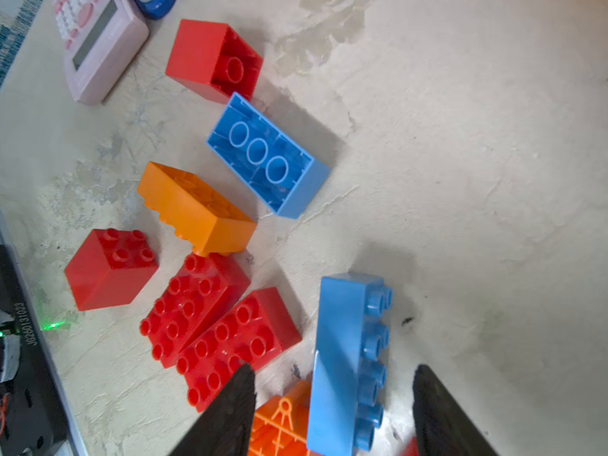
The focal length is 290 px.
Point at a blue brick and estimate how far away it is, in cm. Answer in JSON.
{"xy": [346, 369], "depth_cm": 12.0}
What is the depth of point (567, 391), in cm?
11.4
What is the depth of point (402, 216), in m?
0.145
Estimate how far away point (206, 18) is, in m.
0.212
